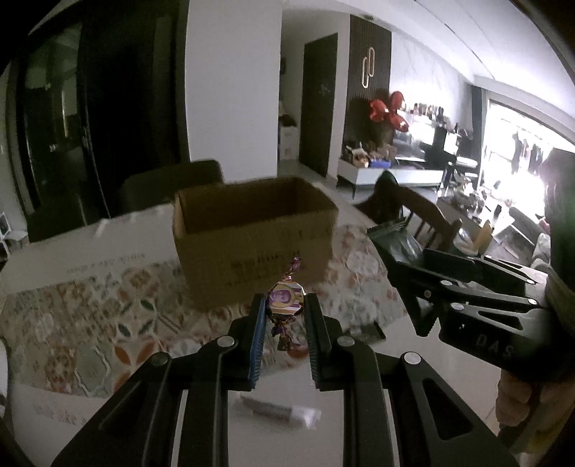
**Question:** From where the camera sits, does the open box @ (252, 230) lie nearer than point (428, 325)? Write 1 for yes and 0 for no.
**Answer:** 0

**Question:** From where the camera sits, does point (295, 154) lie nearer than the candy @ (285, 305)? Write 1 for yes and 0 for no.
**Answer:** 0

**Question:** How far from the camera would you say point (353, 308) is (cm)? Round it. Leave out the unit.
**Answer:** 35

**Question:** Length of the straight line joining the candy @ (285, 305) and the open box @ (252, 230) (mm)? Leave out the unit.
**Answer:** 169

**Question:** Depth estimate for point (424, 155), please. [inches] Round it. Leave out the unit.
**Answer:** 115

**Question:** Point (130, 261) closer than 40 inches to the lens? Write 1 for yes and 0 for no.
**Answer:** 1

